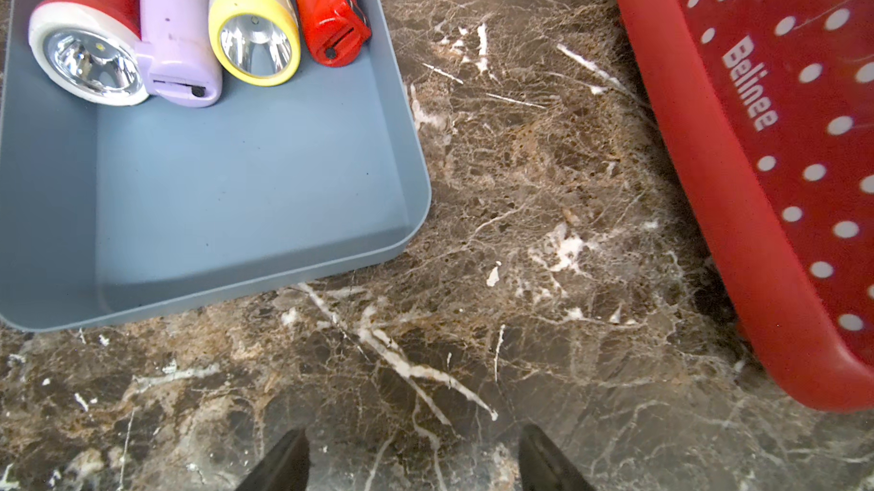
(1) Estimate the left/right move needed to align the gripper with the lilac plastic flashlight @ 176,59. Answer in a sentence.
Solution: In the left-right direction, the lilac plastic flashlight @ 176,59 is displaced from the claw by 122 millimeters to the left.
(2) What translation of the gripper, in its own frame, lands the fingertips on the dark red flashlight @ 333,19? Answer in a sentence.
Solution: Measured from the fingertips in the tool frame, the dark red flashlight @ 333,19 lies 47 millimeters to the left, 121 millimeters up and 156 millimeters forward.
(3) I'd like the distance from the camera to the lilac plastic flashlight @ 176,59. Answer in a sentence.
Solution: In this image, the depth of the lilac plastic flashlight @ 176,59 is roughly 163 millimeters.
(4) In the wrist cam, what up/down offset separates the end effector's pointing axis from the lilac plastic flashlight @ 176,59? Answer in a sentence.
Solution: To bring the jaws onto the lilac plastic flashlight @ 176,59 vertically in the wrist view, the gripper should travel 101 millimeters up.
